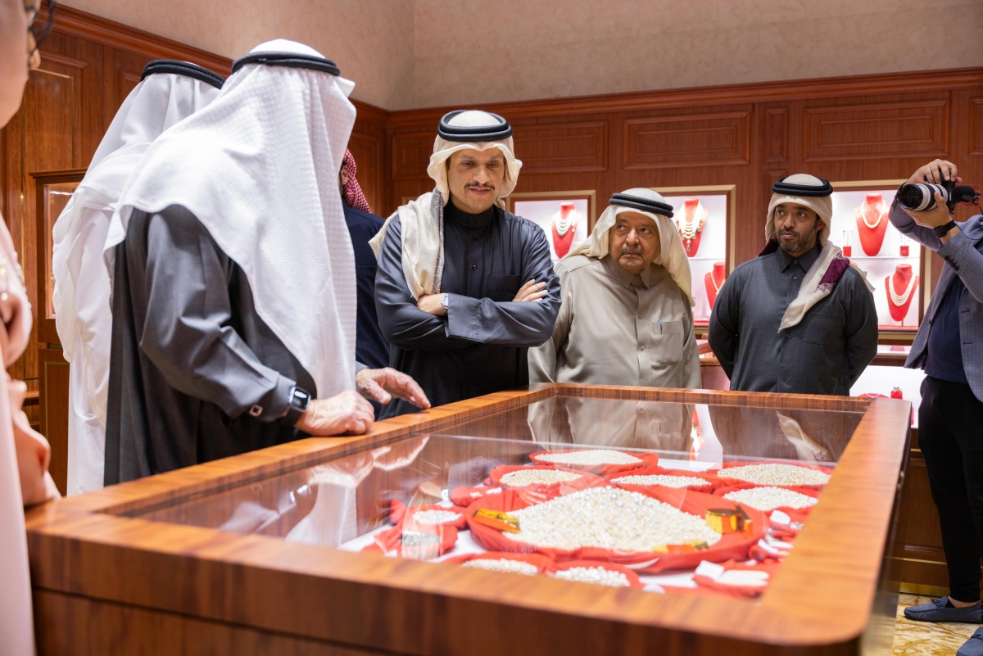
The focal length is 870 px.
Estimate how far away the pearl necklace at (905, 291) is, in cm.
594.5
